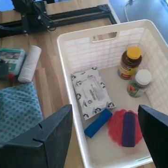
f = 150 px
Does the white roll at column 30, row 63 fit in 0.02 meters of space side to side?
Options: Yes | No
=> No
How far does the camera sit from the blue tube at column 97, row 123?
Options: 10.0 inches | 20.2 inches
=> 20.2 inches
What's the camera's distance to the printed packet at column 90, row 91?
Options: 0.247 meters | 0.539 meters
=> 0.539 meters
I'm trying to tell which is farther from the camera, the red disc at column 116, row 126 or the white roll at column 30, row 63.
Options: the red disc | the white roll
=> the white roll
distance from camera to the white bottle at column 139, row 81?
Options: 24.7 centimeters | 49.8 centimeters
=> 49.8 centimeters
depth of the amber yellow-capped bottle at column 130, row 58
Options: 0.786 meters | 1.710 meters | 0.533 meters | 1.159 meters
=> 0.533 meters
